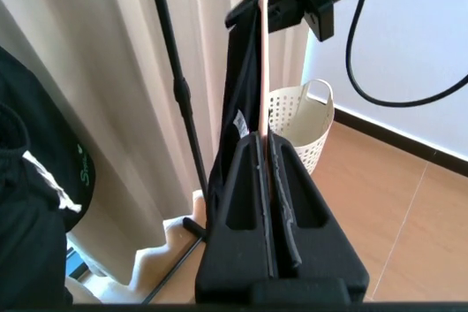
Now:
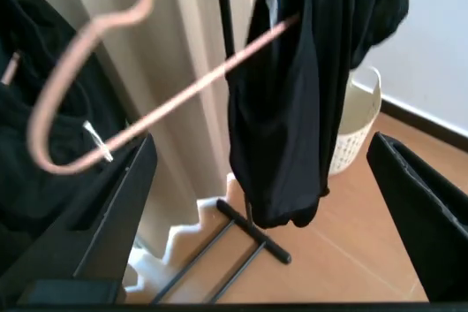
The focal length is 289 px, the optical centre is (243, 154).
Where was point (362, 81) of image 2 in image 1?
[316, 93]
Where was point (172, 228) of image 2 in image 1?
[138, 252]
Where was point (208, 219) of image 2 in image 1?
[175, 239]
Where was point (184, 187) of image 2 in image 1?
[149, 210]
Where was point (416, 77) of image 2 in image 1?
[365, 88]
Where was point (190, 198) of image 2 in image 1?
[155, 220]
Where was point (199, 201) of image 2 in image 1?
[165, 222]
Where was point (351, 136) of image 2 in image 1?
[308, 146]
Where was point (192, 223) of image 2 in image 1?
[159, 244]
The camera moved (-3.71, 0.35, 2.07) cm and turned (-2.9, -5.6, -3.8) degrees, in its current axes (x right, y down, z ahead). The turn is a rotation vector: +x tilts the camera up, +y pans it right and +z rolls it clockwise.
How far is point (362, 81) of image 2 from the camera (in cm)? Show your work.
In image 1: (316, 93)
Lens distortion: small
Without the rotation = (316, 93) rotated by (2.9, 5.6, 3.8) degrees = (353, 82)
Shift in x = 353 − 362 = -9 px, too small to triangulate
Depth ≈ 127.5 cm
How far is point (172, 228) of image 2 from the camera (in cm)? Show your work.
In image 1: (138, 252)
Lens distortion: small
Without the rotation = (138, 252) rotated by (2.9, 5.6, 3.8) degrees = (165, 227)
Shift in x = 165 − 172 = -7 px, too small to triangulate
Depth ≈ 120.8 cm
